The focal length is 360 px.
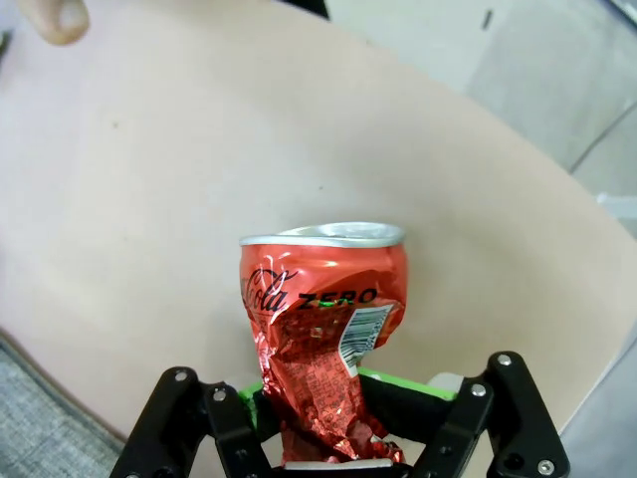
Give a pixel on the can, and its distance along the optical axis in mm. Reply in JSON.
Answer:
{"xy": [320, 329], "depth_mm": 110}

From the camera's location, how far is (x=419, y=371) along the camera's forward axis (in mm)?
166

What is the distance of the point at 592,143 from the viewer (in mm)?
919

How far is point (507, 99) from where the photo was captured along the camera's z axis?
0.951 meters

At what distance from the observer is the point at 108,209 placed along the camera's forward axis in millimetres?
175

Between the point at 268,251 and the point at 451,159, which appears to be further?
the point at 451,159

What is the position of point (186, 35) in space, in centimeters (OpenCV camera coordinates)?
(-6.9, -11.0, 16.1)

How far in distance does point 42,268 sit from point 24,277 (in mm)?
24

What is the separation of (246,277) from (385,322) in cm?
4.8

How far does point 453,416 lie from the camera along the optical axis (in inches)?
3.30

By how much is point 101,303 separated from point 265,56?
0.159m

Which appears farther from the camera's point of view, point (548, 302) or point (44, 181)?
point (44, 181)

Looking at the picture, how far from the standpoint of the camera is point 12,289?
0.626 feet

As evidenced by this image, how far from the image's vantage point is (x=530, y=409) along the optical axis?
83 mm

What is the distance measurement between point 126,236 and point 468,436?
17.7 cm

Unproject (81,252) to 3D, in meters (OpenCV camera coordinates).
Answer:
(-0.136, 0.004, 0.179)

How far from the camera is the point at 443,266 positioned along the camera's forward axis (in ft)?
0.524
